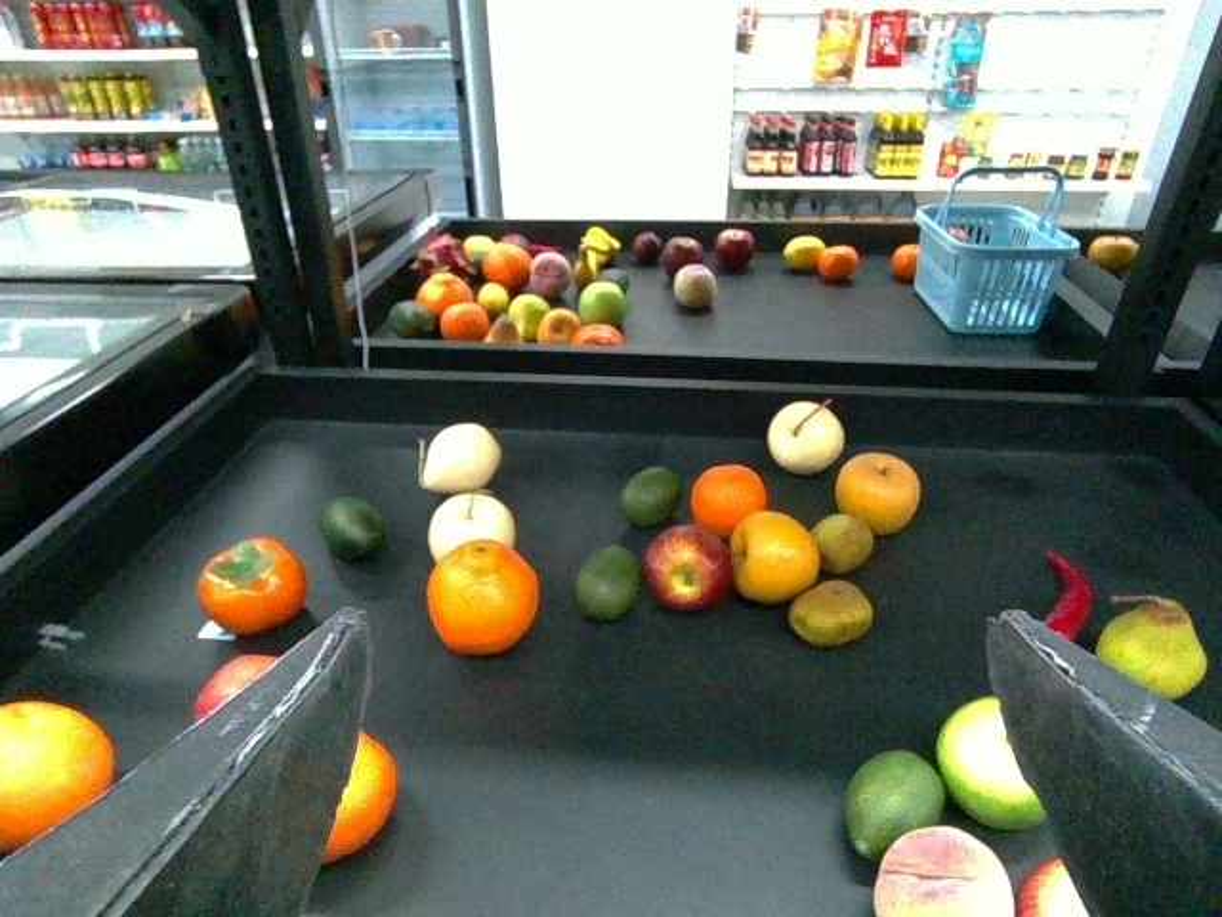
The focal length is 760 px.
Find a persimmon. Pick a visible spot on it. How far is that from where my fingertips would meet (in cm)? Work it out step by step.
Where the fingertips would meet: pixel (671, 638), depth ≈ 10.0 cm
Persimmon: pixel (252, 585), depth ≈ 66.2 cm
Ahead = object depth − fingertip depth = 66.2 − 10.0 = 56.2 cm
Right of the fingertips ≈ -32.2 cm
Down from the fingertips ≈ 8.0 cm
Straight-line distance = √(ahead² + right² + down²) = √(56.2² + (-32.2)² + 8.0²) = 65.3 cm
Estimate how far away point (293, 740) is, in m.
0.080
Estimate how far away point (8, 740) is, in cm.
48.9
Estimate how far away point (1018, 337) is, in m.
1.246
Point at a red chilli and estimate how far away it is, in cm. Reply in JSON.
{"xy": [1072, 593], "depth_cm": 68.1}
